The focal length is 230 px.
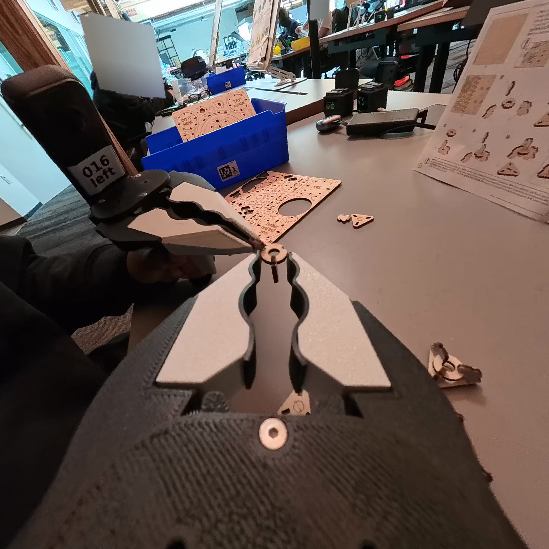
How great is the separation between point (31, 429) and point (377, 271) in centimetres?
33.1

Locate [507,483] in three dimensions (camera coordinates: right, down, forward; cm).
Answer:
(12.3, 11.0, 12.2)

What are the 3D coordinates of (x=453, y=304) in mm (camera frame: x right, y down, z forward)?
(152, 25, 196)

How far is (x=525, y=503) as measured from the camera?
116 mm

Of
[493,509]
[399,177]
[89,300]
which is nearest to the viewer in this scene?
[493,509]

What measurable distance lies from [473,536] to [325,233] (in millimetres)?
284

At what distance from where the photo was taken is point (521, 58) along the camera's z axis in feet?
0.770

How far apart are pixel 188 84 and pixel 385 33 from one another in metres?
1.583

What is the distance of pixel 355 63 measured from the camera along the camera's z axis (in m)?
2.677

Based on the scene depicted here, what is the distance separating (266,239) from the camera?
12.48 inches

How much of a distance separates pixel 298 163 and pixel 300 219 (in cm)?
20.9

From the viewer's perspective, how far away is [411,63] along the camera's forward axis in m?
2.254

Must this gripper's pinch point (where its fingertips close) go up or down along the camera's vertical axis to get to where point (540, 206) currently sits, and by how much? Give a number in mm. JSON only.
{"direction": "up", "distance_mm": 54}

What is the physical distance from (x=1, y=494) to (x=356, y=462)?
0.247 metres

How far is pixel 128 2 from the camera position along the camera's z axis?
4.270 m

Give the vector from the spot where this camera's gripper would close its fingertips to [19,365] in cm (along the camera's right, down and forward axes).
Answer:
(-23.5, 9.8, 6.0)

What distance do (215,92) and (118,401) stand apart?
2167mm

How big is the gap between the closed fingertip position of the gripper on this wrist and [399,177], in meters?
0.308

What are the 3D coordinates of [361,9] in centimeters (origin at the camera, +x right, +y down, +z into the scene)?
(75.9, -231.3, 201.3)

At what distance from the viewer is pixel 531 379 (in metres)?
0.149

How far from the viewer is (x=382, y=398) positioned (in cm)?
6.0

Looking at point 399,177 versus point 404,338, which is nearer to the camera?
point 404,338

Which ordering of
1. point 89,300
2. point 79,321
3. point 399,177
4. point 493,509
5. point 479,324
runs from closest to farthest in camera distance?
point 493,509
point 479,324
point 89,300
point 79,321
point 399,177

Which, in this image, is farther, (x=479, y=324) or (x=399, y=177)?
(x=399, y=177)

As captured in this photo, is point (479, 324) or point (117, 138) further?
point (117, 138)

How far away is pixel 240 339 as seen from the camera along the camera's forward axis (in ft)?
0.251

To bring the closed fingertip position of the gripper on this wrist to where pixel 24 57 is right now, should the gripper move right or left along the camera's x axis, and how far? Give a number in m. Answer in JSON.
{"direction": "left", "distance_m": 1.274}
